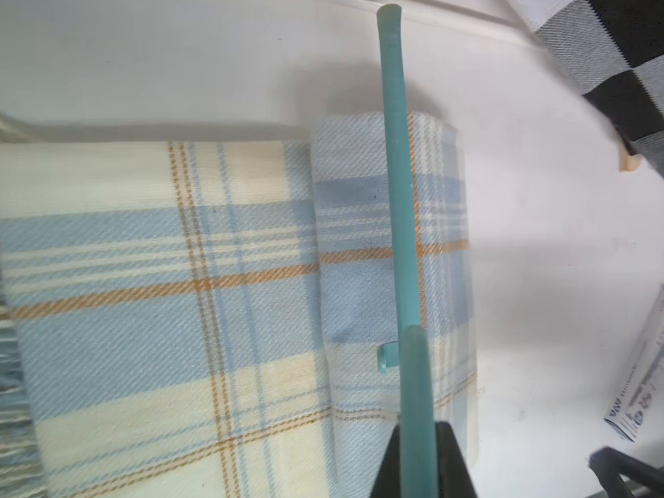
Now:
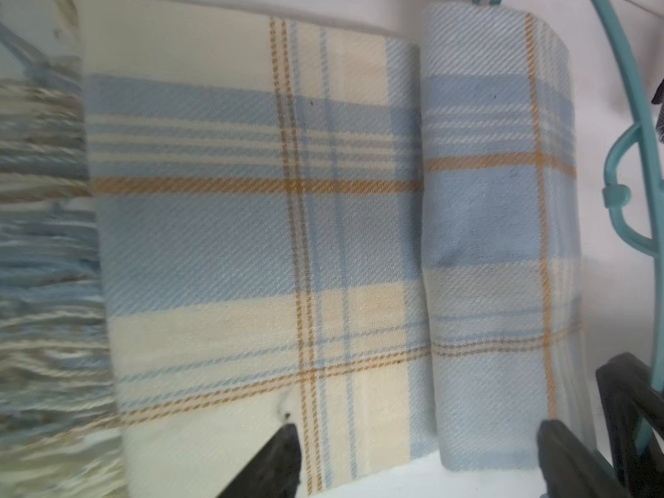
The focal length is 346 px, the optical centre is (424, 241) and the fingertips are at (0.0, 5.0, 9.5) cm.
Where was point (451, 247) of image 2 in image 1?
[343, 326]
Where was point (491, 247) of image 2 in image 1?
[377, 328]
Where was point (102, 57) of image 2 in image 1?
[12, 204]
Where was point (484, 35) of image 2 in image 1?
[363, 141]
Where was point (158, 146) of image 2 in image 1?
[70, 271]
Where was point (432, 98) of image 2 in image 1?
[320, 201]
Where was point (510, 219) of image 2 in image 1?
[392, 306]
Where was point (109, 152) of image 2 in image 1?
[24, 283]
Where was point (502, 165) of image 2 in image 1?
[383, 258]
